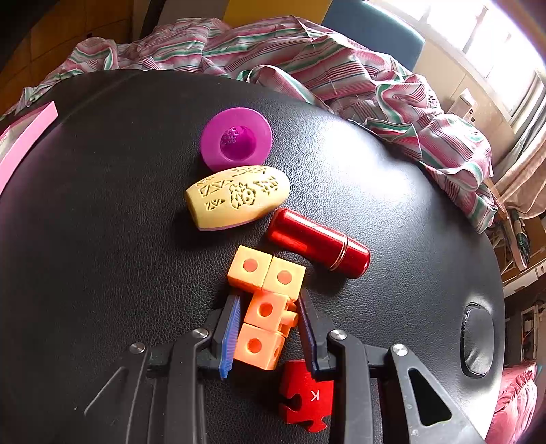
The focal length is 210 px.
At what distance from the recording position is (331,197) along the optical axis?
18.2cm

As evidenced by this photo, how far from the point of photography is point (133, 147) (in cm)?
16.0

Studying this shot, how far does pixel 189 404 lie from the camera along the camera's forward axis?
43mm

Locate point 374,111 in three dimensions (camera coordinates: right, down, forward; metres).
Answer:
(0.191, -0.228, 0.290)

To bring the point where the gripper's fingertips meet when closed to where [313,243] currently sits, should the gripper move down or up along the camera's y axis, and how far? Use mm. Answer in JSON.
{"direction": "up", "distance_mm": 34}

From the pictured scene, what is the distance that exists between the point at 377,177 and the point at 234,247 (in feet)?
0.628

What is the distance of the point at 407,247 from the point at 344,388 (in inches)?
7.03

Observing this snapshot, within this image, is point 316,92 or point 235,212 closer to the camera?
point 235,212

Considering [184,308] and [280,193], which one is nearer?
[184,308]

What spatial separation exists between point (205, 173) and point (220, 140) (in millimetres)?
33

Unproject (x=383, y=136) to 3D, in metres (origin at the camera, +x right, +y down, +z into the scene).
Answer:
(0.189, -0.168, 0.277)

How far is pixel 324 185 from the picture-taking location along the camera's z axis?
186 millimetres

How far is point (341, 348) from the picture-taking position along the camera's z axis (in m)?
0.070

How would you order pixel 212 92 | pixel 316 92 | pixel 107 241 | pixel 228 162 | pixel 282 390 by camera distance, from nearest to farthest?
1. pixel 282 390
2. pixel 107 241
3. pixel 228 162
4. pixel 212 92
5. pixel 316 92

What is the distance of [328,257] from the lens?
12.9cm

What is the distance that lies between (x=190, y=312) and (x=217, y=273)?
30mm

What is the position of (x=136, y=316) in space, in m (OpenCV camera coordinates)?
(-0.078, 0.046, 0.101)

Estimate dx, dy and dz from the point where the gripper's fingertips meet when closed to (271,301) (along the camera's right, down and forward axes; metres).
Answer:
(0.000, -0.004, -0.025)

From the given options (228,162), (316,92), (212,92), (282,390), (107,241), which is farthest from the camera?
(316,92)

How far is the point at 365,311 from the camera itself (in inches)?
5.38

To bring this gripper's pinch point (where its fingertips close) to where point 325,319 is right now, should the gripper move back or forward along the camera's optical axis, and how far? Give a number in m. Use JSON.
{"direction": "back", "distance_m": 0.038}

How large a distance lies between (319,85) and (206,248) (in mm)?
378

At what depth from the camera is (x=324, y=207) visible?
173 mm

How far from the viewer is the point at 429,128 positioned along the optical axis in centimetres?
25.7

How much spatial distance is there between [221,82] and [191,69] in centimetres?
23.4

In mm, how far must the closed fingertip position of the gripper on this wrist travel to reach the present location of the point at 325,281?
41

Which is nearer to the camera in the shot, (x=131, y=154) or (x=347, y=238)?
(x=347, y=238)
